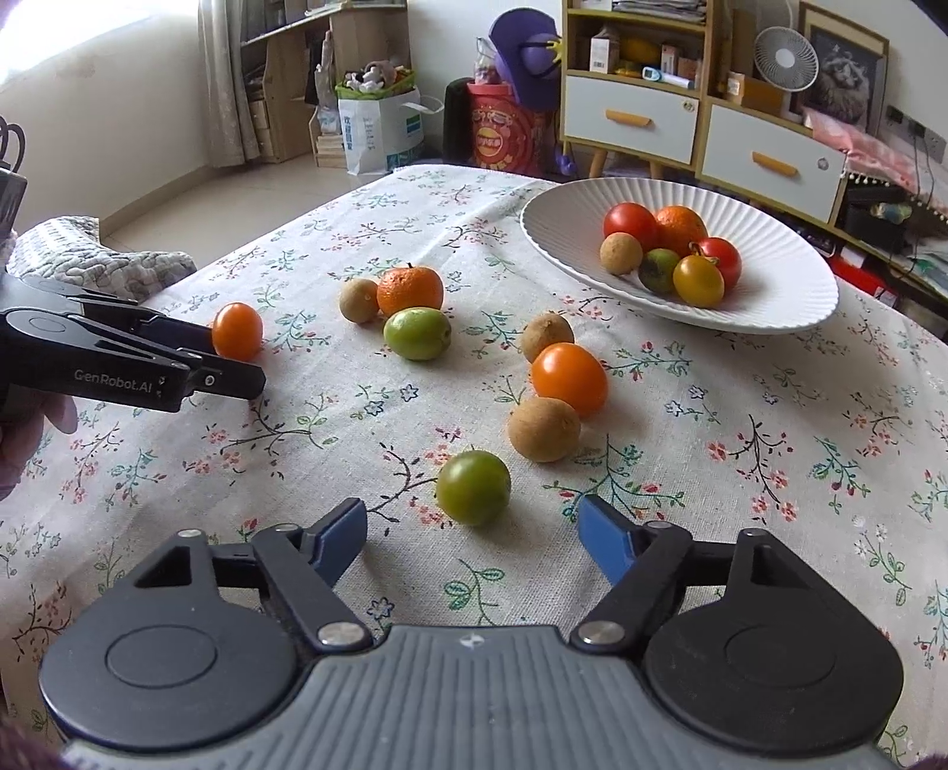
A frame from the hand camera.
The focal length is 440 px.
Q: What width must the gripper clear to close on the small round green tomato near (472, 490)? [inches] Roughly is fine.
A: 1 inch
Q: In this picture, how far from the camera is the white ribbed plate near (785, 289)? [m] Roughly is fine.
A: 0.22 metres
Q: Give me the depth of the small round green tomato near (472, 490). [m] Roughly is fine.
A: 0.15 metres
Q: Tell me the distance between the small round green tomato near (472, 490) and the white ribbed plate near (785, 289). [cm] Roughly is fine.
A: 23 centimetres
